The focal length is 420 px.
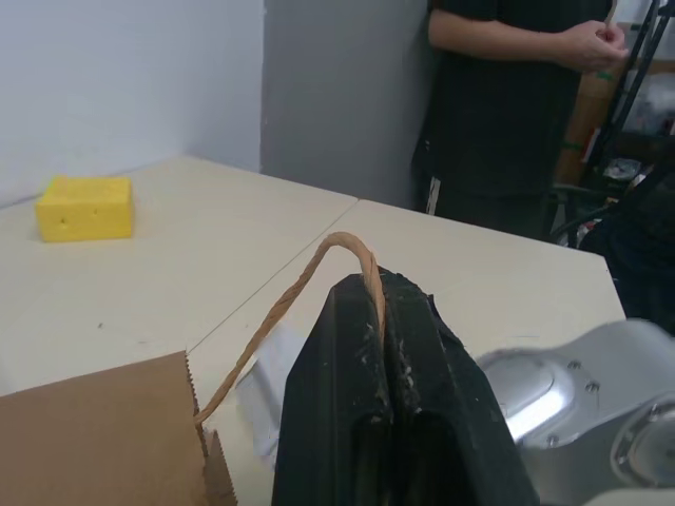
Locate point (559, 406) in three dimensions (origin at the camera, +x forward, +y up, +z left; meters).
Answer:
(0.169, -0.062, -0.091)

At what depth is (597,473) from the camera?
0.17 metres

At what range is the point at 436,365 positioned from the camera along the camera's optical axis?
0.06 m

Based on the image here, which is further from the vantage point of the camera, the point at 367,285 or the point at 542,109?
the point at 542,109

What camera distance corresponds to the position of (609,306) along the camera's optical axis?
1.694 feet

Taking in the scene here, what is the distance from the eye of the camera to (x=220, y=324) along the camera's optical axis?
0.39 meters

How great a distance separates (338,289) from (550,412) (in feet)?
0.45

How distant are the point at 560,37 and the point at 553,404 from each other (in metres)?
0.87

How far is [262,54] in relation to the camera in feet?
3.39

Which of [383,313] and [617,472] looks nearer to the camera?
[383,313]

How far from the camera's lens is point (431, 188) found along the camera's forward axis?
3.325ft

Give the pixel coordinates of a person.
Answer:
(518, 94)

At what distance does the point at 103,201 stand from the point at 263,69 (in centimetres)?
71.2

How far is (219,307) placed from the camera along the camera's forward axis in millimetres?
414

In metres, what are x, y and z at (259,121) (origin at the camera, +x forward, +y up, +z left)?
(1.113, 0.348, 0.197)

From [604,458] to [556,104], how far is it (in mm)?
883

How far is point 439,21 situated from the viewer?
2.811 feet

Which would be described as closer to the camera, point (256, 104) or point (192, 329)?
point (192, 329)
